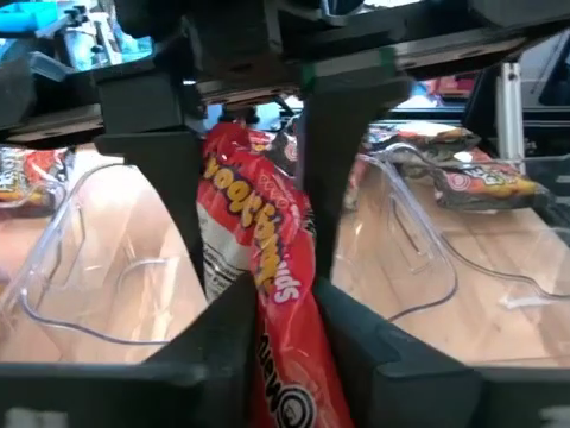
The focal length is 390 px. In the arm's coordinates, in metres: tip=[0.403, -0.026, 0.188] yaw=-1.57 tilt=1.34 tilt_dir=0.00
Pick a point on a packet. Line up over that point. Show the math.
Packet: pixel (254, 232)
Going straight down, the gripper lands at: (275, 285)
Offset right in the picture ≈ -0.006 m
Offset up in the picture ≈ 0.005 m
Picture right, in the arm's axes = (cos(yaw), sin(yaw)) = (cos(-1.57), sin(-1.57)) = (0.001, -1.000)
Picture up, in the arm's axes = (-sin(yaw), cos(yaw)) = (1.000, 0.001)
Move = offset right × picture right + offset up × picture up = -0.006 × (0.001, -1.000) + 0.005 × (1.000, 0.001) = (0.005, 0.006) m
New position = tip + move = (0.403, -0.026) + (0.005, 0.006) = (0.408, -0.020) m
Distance to move = √(0.005² + 0.006²) = 0.008 m
Lined up before the move (within 0.02 m)? 0.008 < 0.02, so yes
